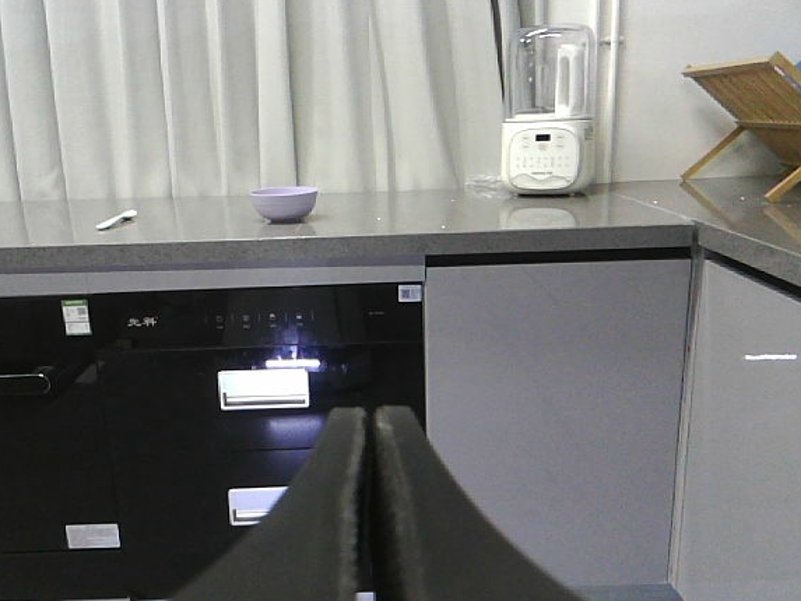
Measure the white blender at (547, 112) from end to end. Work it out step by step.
Actual span: about 36.8 cm
Edges: (547, 193), (549, 27)
Span in pixels = sqrt((549 - 547)^2 + (193 - 27)^2) = 166 px
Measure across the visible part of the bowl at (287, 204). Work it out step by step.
Actual span: about 11.2 cm
Edges: (253, 204), (313, 204)
Span in pixels = 313 - 253 = 60 px
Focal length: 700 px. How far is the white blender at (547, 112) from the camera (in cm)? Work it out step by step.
Depth = focal length * actual span / span in pixels = 700 * 36.8 / 166 = 155.2 cm
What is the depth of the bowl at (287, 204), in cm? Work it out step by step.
Depth = focal length * actual span / span in pixels = 700 * 11.2 / 60 = 130.7 cm
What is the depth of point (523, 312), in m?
1.224
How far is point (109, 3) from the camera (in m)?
1.695
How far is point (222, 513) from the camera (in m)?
1.333
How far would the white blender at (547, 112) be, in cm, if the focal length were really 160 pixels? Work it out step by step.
Depth = focal length * actual span / span in pixels = 160 * 36.8 / 166 = 35.5 cm
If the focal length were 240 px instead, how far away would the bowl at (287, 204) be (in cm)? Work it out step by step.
Depth = focal length * actual span / span in pixels = 240 * 11.2 / 60 = 44.8 cm
